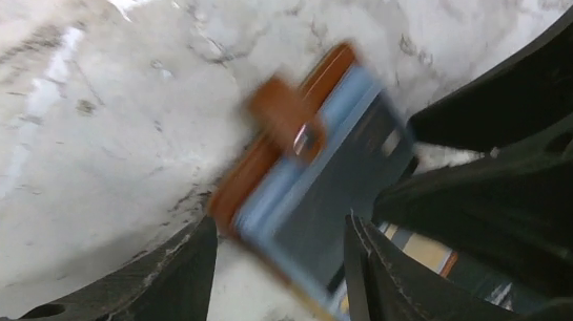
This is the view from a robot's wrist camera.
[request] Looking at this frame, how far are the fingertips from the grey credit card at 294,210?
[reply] ~0.040 meters
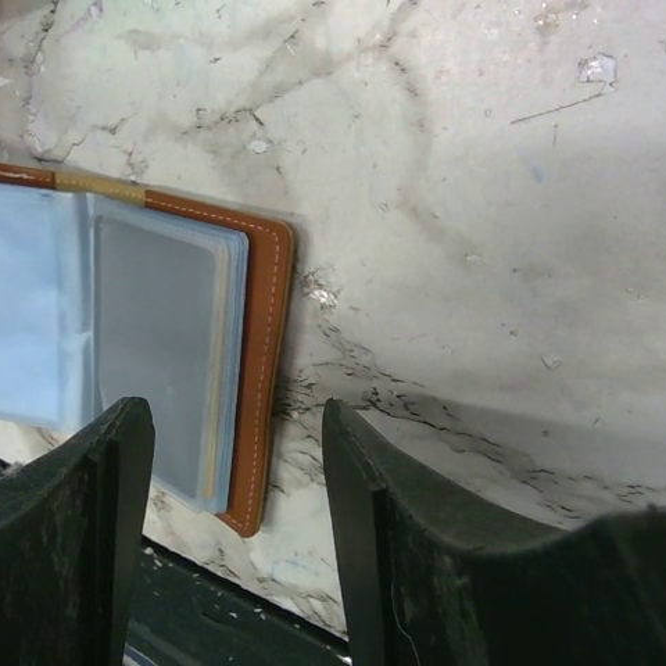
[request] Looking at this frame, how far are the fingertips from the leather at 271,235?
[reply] ~0.049 meters
